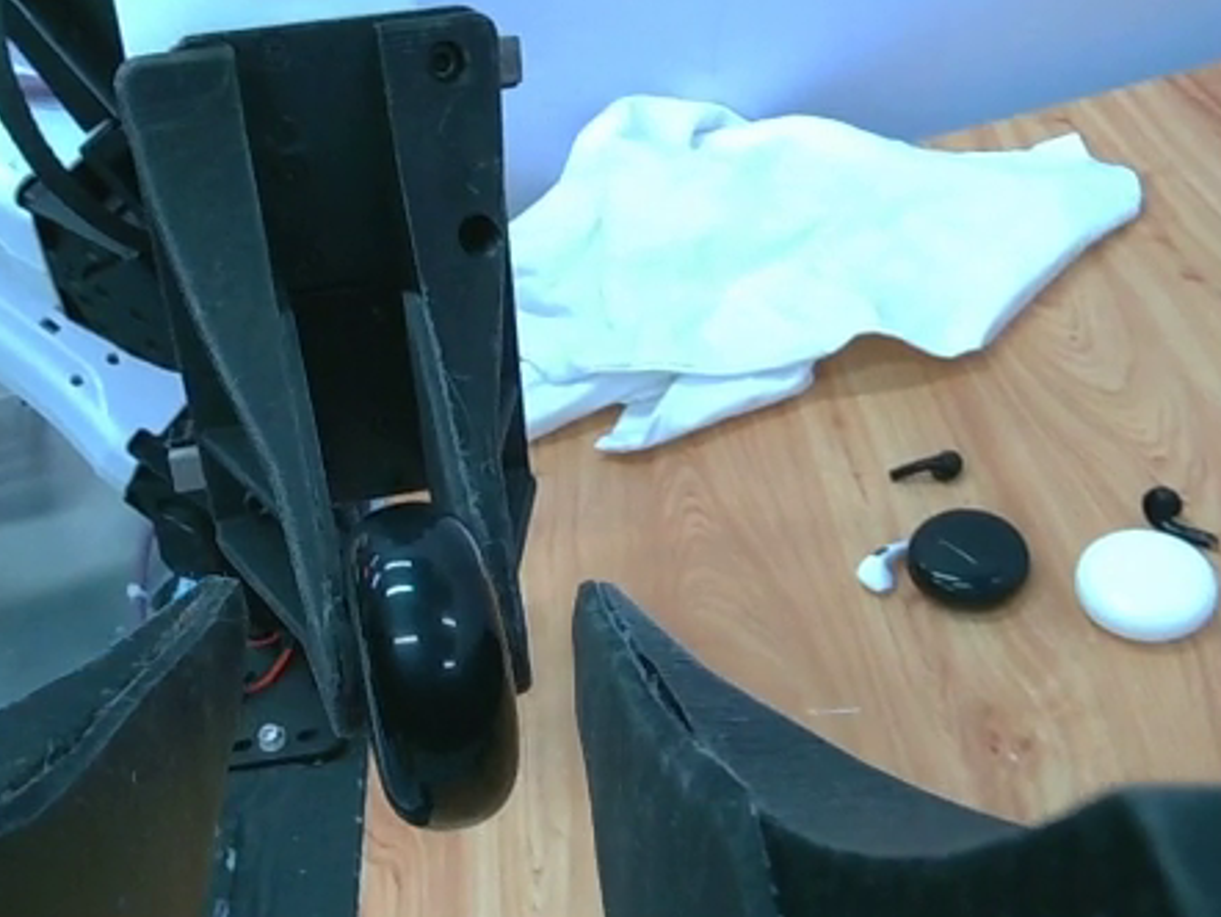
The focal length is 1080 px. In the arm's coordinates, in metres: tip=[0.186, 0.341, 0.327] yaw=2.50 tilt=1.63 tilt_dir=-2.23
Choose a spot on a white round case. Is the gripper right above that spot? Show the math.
White round case: at (1147, 586)
Where the gripper would land: (406, 606)
Offset right in the picture ≈ 0.208 m
Offset up in the picture ≈ 0.170 m
Picture right, in the arm's axes = (cos(yaw), sin(yaw)) = (cos(2.50), sin(2.50)) = (-0.801, 0.598)
Picture up, in the arm's axes = (-sin(yaw), cos(yaw)) = (-0.598, -0.801)
Move = offset right × picture right + offset up × picture up = 0.208 × (-0.801, 0.598) + 0.170 × (-0.598, -0.801) = (-0.268, -0.012) m
Target = tip + move = (0.186, 0.341) + (-0.268, -0.012) = (-0.082, 0.329) m
Length of the move = √((-0.268)² + (-0.012)²) = 0.268 m
Lined up (within 0.02 m)? 0.268 ≥ 0.02, so no
